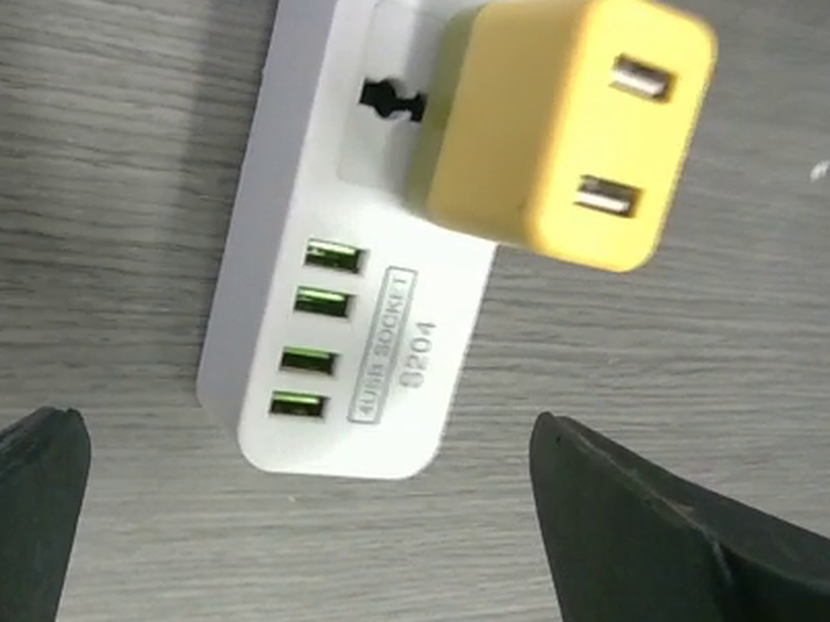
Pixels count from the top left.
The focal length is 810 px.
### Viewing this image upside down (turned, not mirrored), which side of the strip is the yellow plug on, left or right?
Left

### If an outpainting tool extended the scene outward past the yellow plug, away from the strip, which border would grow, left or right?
Right

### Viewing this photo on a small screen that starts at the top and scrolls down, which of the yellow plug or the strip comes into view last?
The strip

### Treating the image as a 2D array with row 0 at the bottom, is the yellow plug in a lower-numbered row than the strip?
No

